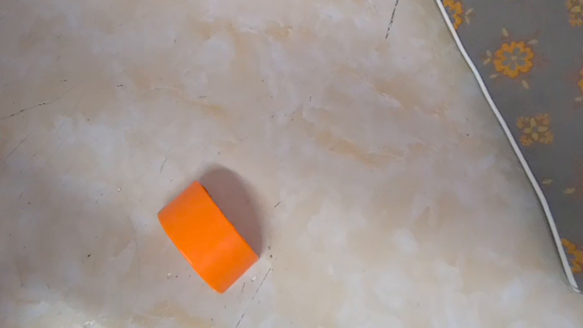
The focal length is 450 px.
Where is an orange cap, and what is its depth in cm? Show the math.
Position in the image: (206, 239)
Edges: (175, 198), (238, 278)
Apparent size = √((238 - 175)² + (278 - 198)²) = 102 px
Physical size ≈ 6.0 cm
Depth = focal length × physical size / apparent size = 450 × 6.0 / 102 = 26.5 cm
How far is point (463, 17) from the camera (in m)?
0.314
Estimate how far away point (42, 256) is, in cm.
29.1
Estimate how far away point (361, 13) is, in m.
0.342
